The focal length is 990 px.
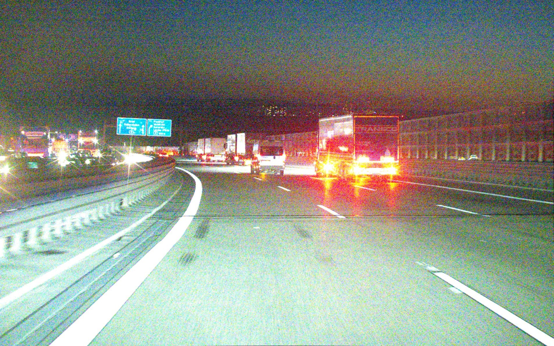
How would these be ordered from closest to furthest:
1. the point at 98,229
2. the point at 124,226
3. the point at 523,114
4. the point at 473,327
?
the point at 473,327 → the point at 98,229 → the point at 124,226 → the point at 523,114

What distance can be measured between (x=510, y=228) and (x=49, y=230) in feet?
38.4

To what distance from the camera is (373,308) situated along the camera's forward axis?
1029 centimetres

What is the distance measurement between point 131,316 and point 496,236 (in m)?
11.8

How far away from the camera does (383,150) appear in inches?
2099

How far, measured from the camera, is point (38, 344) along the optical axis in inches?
332

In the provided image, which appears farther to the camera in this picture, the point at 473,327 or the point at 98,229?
the point at 98,229

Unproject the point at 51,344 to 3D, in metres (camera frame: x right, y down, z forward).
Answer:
(-1.88, 1.47, 8.34)

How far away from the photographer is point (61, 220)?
14.8 m

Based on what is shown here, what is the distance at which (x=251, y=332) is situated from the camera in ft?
29.3

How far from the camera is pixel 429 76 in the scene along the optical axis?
52962 millimetres

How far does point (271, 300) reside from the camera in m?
10.8

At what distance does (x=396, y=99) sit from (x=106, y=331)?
149 feet

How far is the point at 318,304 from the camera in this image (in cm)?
1053

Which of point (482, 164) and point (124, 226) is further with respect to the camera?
point (482, 164)

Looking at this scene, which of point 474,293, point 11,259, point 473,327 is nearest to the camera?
point 473,327

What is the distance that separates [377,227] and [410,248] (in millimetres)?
5382

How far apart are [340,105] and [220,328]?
44.6 meters

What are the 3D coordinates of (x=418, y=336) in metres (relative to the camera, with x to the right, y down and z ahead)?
(1.26, 1.45, 8.67)

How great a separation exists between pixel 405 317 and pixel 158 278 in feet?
13.6

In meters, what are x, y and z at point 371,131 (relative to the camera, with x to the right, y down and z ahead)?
(5.21, -2.04, 53.23)

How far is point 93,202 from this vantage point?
57.2ft
